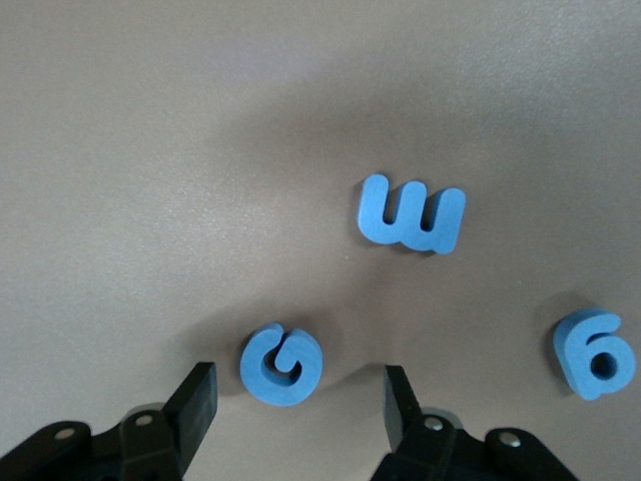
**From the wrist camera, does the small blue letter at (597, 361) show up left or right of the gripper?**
right

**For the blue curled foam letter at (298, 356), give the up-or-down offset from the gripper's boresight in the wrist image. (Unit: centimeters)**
2.0 cm up

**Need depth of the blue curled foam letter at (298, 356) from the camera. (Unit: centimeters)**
about 15.0 cm

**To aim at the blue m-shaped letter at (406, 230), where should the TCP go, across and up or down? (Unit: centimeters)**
4.0 cm to the right and 6.9 cm up

